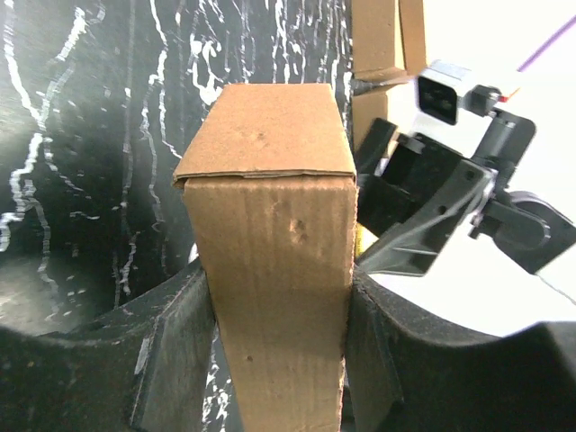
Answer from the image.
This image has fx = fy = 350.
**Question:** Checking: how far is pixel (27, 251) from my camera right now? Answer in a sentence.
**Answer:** It's 5.8 inches away.

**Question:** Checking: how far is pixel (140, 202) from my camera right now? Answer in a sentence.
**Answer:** It's 7.7 inches away.

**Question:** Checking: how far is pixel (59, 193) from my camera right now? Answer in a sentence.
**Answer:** It's 6.2 inches away.

